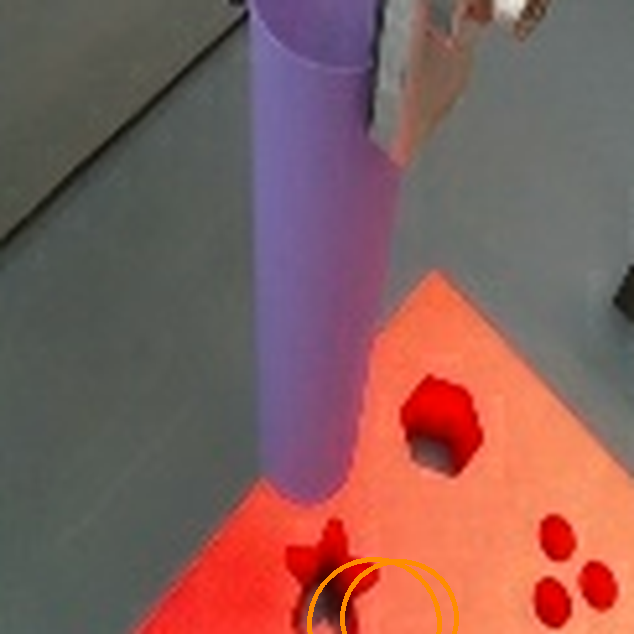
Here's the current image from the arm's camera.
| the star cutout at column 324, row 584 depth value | 36.9 cm |
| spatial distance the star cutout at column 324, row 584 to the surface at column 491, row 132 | 22.2 cm |
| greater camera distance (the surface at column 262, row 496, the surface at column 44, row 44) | the surface at column 44, row 44 |
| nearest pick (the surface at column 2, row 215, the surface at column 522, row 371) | the surface at column 522, row 371 |
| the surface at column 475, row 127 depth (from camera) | 47.7 cm |
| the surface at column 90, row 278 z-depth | 43.1 cm |
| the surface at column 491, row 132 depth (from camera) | 47.5 cm |
